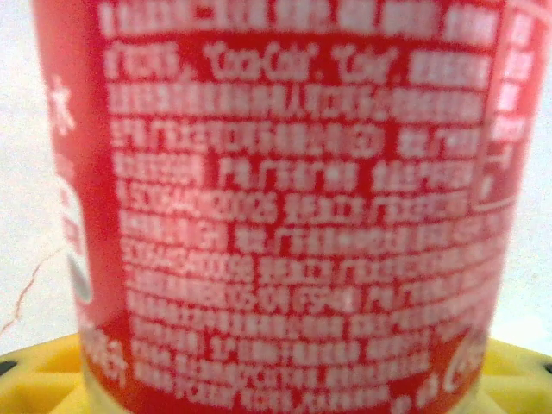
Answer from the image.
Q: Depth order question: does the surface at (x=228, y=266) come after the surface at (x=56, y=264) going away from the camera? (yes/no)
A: No
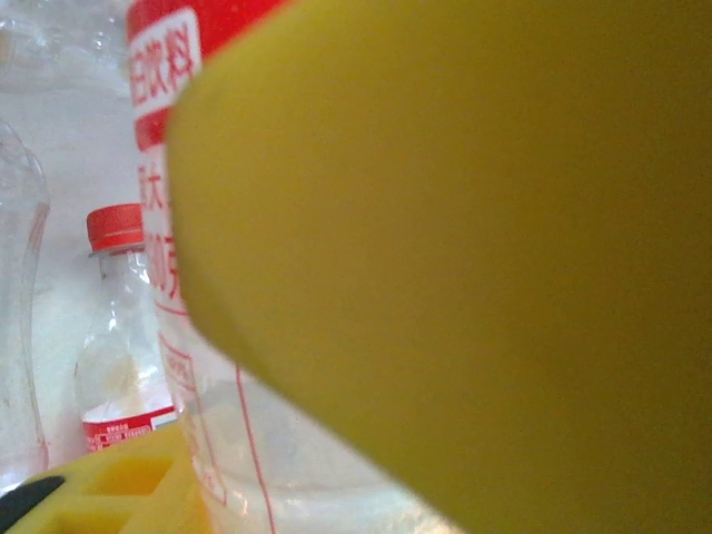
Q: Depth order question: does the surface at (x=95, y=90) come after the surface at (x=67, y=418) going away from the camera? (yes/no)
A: Yes
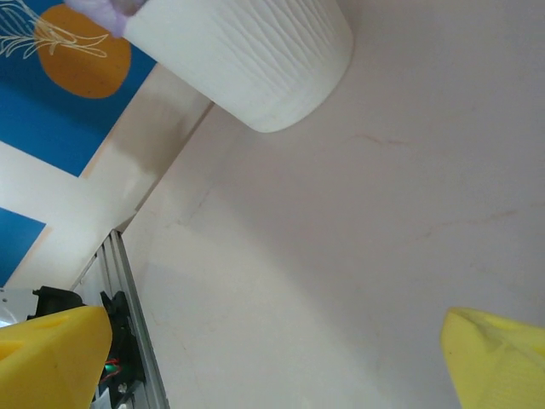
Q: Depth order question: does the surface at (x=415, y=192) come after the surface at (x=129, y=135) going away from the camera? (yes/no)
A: No
